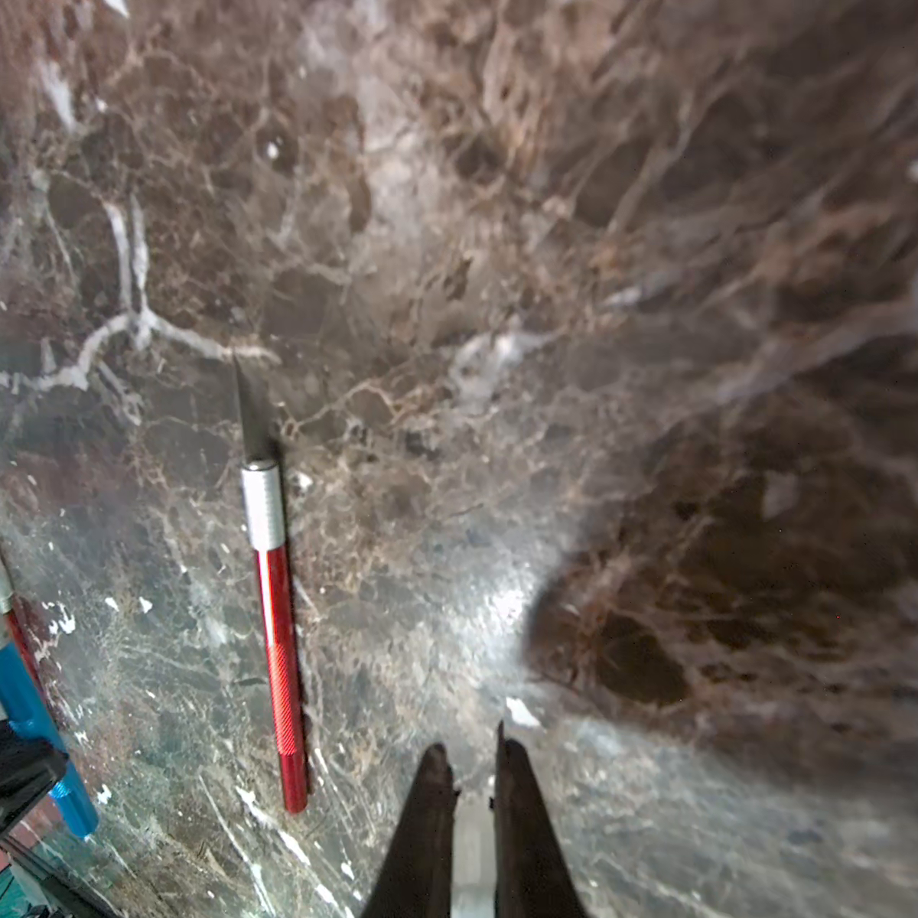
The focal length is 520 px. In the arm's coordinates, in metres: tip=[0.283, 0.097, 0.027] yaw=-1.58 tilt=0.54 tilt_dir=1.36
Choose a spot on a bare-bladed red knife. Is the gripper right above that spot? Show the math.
Bare-bladed red knife: pixel (262, 467)
Where the gripper would land: (511, 702)
Offset right in the picture ≈ -0.060 m
Offset up in the picture ≈ 0.040 m
Picture right, in the arm's axes = (cos(yaw), sin(yaw)) = (cos(-1.58), sin(-1.58)) = (-0.009, -1.000)
Picture up, in the arm's axes = (-sin(yaw), cos(yaw)) = (1.000, -0.009)
Move = offset right * picture right + offset up * picture up = -0.060 * (-0.009, -1.000) + 0.040 * (1.000, -0.009) = (0.041, 0.060) m
New position = tip + move = (0.283, 0.097) + (0.041, 0.060) = (0.324, 0.157) m
Distance to move = sqrt(0.041^2 + 0.060^2) = 0.073 m
Lined up (within 0.02 m)? 0.073 >= 0.02, so no
